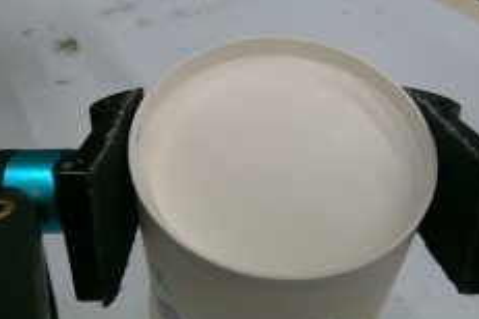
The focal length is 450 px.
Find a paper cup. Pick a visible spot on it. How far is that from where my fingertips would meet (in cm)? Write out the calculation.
Where the fingertips would meet: pixel (269, 172), depth ~ 11.2 cm
Paper cup: pixel (285, 148), depth ~ 8.9 cm
Ahead = object depth - fingertip depth = 8.9 - 11.2 = -2.3 cm
Right of the fingertips ~ 0.1 cm
Down from the fingertips ~ -0.6 cm
Total distance = sqrt(ahead**2 + right**2 + down**2) = sqrt((-2.3)**2 + 0.1**2 + (-0.6)**2) = 2.4 cm
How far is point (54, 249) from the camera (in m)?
0.258
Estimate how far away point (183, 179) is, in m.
0.087
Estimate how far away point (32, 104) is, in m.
0.349
